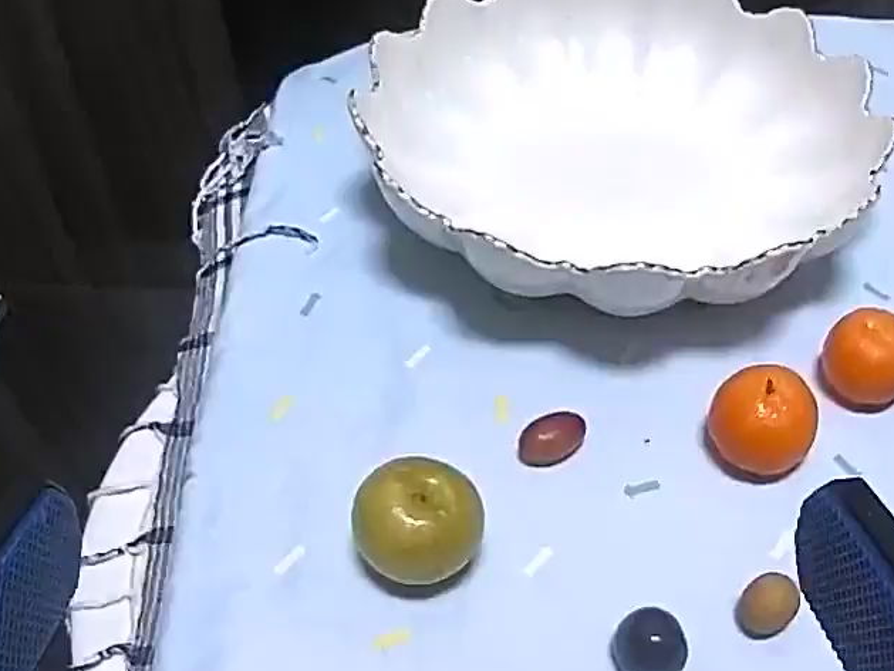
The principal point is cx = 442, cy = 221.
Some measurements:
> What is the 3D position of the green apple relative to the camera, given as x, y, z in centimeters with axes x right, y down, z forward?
(-0.6, 9.9, 28.9)
